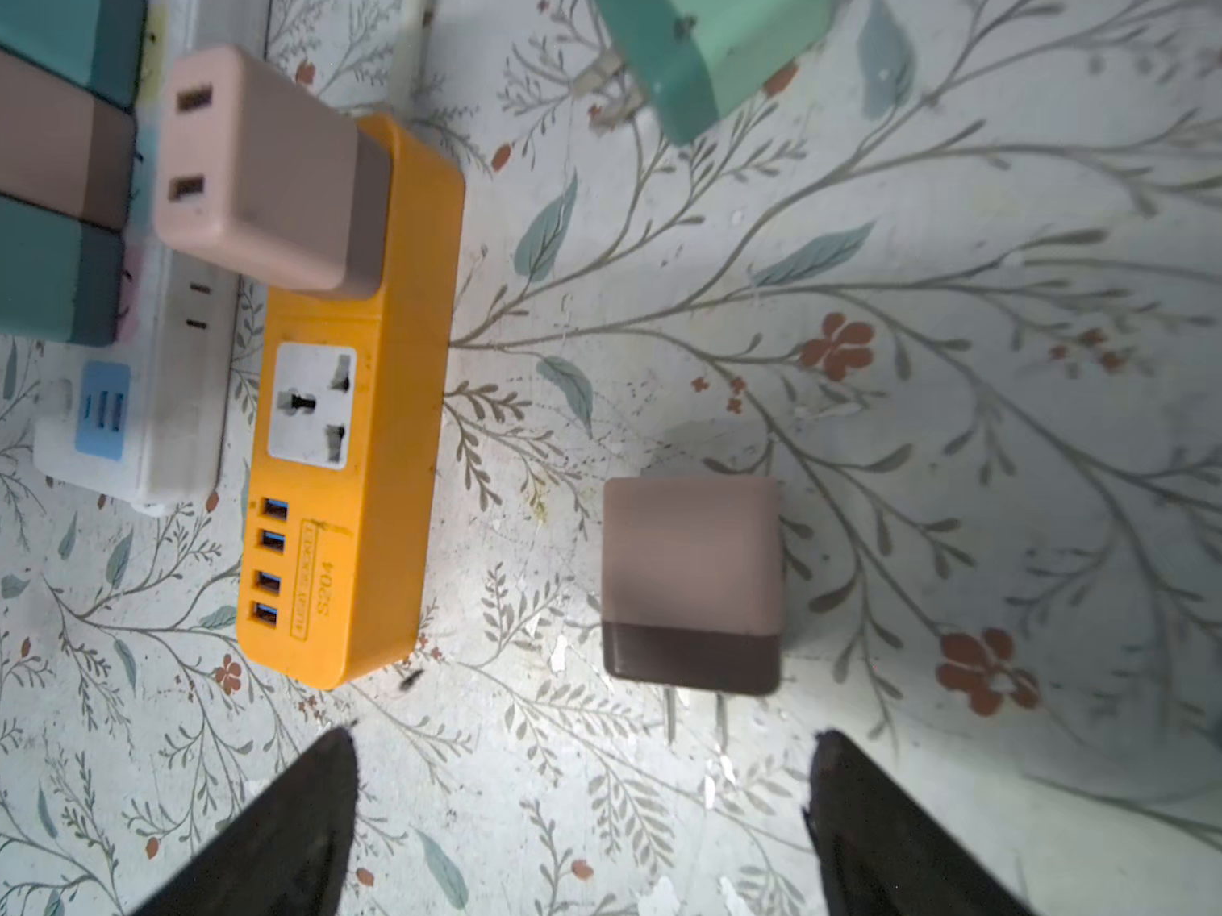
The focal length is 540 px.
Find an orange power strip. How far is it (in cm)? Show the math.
Location: (340, 510)
Edges: (260, 392), (441, 411)
Size in the image = sqrt((441 - 260)**2 + (411 - 392)**2) = 182 px
True size ~ 5.6 cm
Distance from the camera = focal length * true size / size in the image = 540 * 5.6 / 182 = 16.6 cm
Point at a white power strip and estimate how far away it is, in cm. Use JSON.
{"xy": [131, 423], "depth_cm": 20.3}
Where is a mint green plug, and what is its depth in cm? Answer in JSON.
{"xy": [706, 36], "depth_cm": 12.4}
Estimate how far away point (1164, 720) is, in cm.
11.0
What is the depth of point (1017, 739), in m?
0.12
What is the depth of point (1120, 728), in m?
0.11
